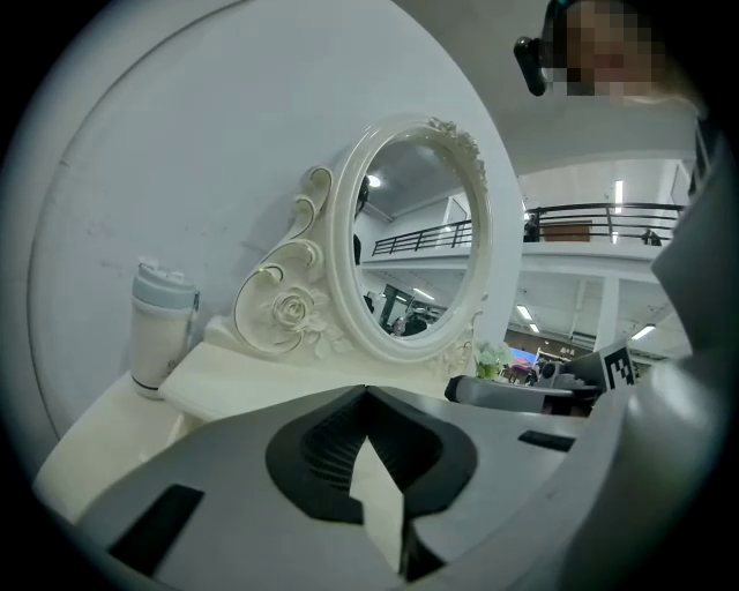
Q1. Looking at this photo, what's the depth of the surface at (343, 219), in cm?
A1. 27.2 cm

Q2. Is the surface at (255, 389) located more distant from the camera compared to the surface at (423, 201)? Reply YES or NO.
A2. NO

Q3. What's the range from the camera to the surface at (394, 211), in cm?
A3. 41.2 cm

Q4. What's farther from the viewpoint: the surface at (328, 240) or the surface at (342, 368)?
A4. the surface at (342, 368)

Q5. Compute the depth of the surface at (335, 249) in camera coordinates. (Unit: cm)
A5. 27.3 cm

